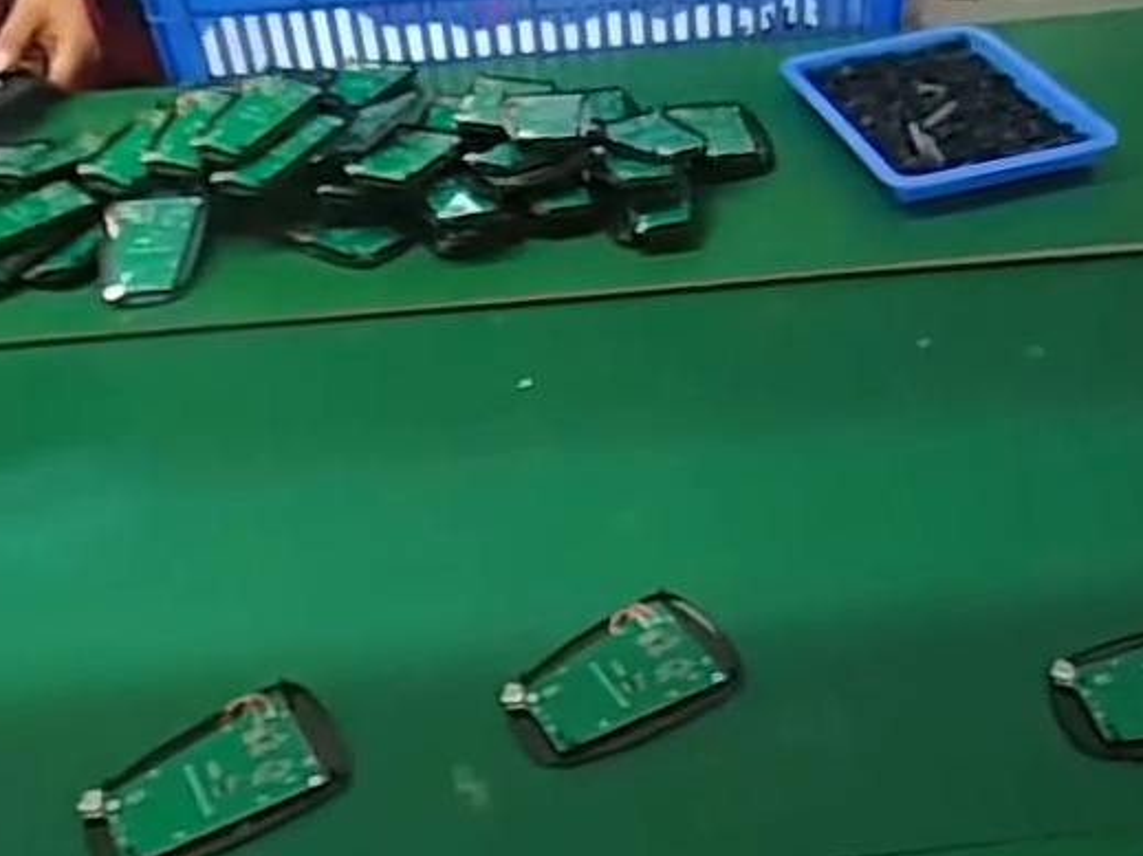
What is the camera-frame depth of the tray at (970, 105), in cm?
93.7
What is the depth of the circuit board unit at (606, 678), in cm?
54.9
